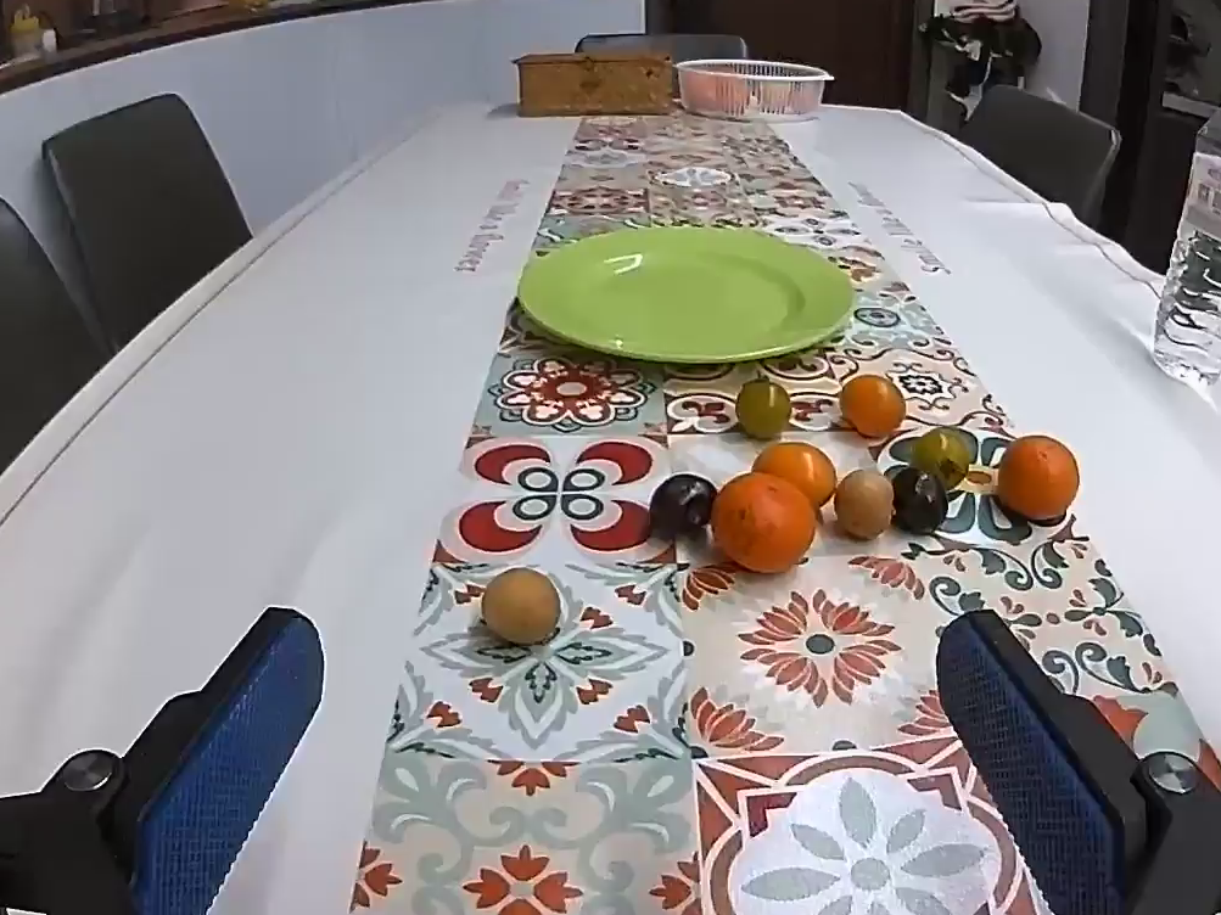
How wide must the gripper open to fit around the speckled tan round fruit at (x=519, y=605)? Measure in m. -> 0.028
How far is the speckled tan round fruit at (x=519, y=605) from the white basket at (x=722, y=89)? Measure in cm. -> 106.3
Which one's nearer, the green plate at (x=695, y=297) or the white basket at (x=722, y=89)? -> green plate
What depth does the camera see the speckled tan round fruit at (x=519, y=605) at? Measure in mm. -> 250
